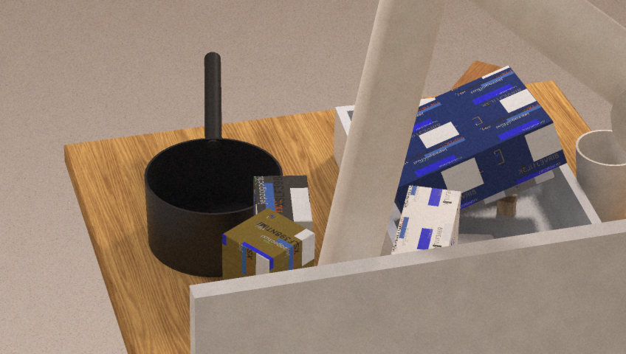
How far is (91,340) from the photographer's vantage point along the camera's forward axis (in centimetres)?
354.8

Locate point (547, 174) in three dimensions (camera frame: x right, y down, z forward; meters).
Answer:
(0.290, -0.003, 2.373)

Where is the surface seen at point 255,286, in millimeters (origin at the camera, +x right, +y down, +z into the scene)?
(-52, 99, 1729)

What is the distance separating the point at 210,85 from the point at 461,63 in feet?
6.576

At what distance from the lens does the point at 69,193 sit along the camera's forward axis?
3.948 meters

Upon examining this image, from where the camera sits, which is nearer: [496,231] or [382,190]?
[382,190]

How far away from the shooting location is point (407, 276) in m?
1.769

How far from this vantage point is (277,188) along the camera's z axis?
7.145 ft

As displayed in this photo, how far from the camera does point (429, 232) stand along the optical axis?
6.696 ft

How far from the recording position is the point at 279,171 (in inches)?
93.01

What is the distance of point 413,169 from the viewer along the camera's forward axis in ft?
7.499

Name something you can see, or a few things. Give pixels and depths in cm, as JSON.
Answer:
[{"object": "box", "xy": [480, 140], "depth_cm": 228.9}, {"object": "cup", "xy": [602, 173], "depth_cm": 237.3}]

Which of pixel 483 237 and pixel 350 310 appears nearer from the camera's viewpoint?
pixel 350 310

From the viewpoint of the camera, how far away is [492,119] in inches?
91.37

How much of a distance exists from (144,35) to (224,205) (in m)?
2.104

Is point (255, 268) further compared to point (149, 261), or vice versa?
point (149, 261)

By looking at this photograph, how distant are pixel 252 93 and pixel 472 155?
206.2 centimetres

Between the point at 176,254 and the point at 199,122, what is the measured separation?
1880 mm
